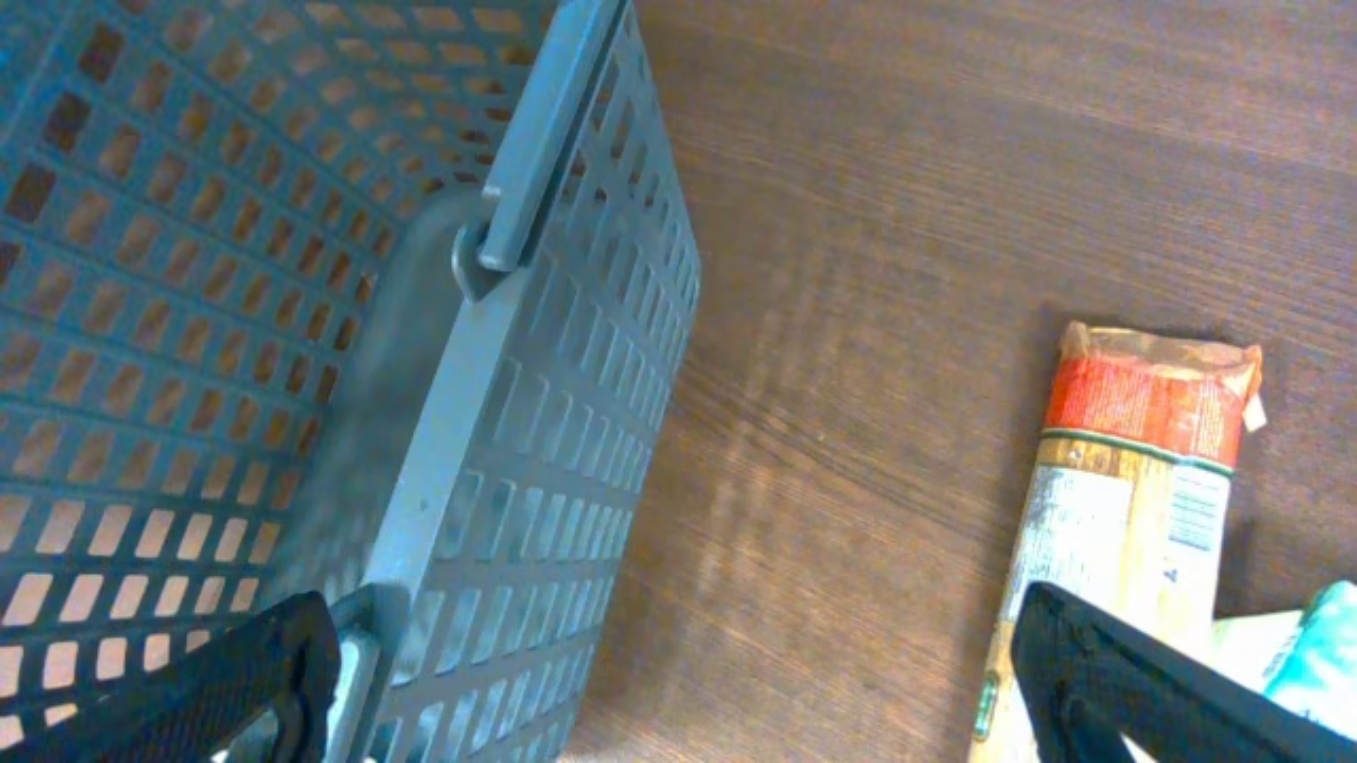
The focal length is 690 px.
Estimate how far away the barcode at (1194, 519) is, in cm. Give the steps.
Actual size ≈ 3.7 cm
Edges: (1190, 546), (1202, 471)
Size in the image = √((1202 - 1190)² + (546 - 471)²) = 76 px
Depth = focal length × actual size / size in the image = 690 × 3.7 / 76 = 33.6 cm
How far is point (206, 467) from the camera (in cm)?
38.3
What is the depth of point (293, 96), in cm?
36.8
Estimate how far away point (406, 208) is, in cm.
48.5
